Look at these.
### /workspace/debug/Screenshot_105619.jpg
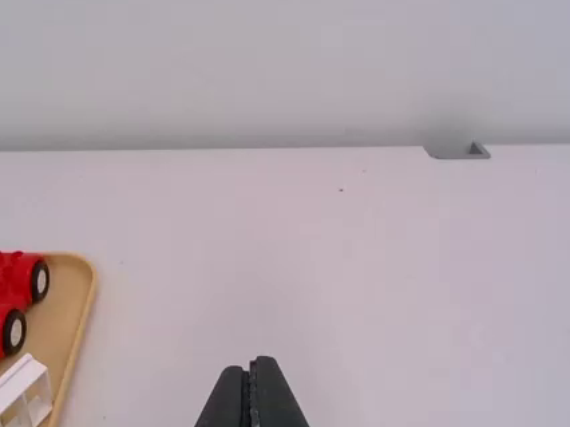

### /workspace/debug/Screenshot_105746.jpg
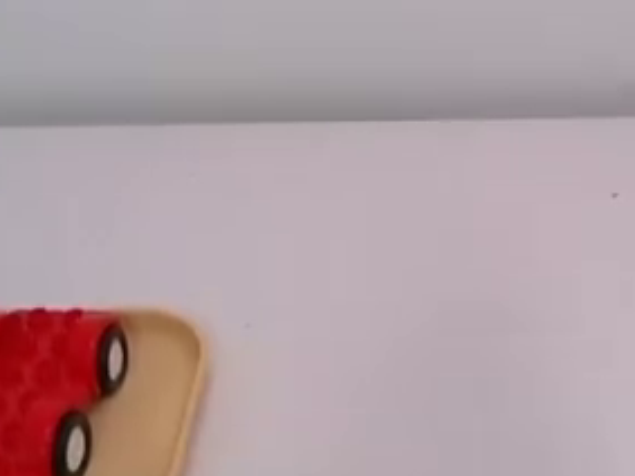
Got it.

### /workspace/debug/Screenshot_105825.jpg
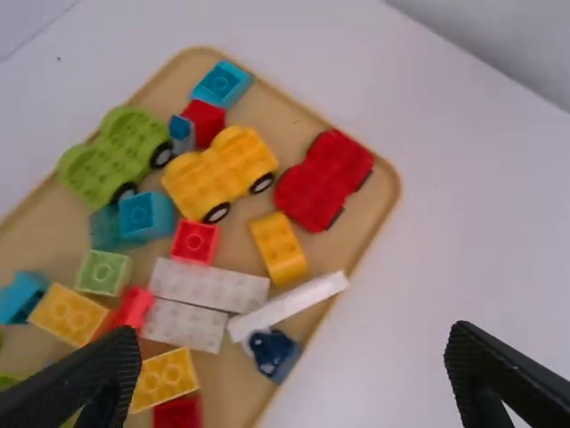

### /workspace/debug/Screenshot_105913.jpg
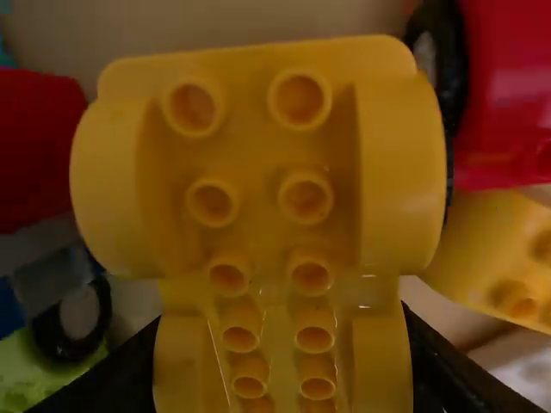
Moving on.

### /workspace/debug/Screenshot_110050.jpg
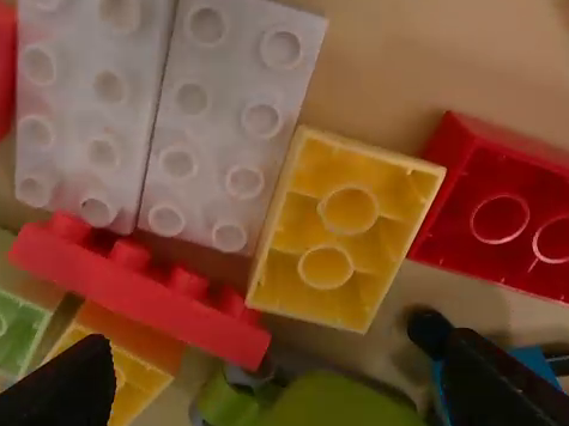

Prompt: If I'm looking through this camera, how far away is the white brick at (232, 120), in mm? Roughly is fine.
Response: roughly 106 millimeters

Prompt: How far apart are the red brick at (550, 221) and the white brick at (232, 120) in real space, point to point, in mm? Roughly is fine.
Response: roughly 75 millimeters

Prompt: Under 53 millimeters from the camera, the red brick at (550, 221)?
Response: no

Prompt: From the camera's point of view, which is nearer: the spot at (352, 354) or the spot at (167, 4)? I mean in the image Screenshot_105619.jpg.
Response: the spot at (352, 354)

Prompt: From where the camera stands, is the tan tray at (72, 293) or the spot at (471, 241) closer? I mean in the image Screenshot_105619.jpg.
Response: the tan tray at (72, 293)

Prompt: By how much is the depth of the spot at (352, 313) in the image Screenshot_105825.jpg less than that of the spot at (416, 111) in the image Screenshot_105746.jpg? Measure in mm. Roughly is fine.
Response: 280 millimeters

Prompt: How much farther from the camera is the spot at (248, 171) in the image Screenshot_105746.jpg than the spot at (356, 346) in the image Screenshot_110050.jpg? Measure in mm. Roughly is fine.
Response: 378 millimeters

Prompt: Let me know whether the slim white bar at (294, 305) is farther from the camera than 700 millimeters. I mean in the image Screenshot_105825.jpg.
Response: no

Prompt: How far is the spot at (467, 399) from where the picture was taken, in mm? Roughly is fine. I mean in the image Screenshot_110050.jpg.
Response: roughly 68 millimeters

